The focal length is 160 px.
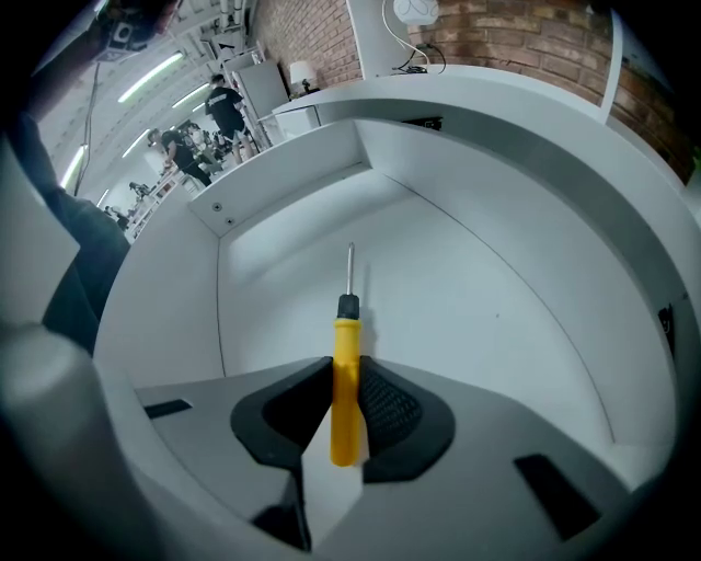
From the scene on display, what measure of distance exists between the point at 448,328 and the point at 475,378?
43 mm

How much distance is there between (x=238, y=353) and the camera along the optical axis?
13.9 cm

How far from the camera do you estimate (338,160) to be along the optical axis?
0.252 metres

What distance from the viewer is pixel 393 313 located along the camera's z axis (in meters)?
0.129

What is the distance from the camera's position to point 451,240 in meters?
0.150

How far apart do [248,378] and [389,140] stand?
27.3cm

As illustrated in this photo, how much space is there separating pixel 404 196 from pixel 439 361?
0.191 meters

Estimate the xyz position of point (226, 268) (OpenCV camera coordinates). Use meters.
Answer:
(-0.178, -0.015, 0.203)

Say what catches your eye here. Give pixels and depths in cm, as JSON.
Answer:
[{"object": "screwdriver", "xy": [346, 340], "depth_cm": 11.0}, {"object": "open drawer", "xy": [481, 329], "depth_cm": 10.6}]

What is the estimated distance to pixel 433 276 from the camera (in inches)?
5.38

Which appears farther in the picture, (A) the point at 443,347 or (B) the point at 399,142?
(B) the point at 399,142

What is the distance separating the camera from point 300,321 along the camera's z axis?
14.3 centimetres

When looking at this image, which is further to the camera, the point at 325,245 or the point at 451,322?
the point at 325,245

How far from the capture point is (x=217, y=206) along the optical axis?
20.9 cm

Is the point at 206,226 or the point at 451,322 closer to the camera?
the point at 451,322

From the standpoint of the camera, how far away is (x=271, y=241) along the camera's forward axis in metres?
0.207

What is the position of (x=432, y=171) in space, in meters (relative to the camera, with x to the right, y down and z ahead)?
(0.089, -0.118, 0.151)

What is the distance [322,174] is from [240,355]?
293 mm
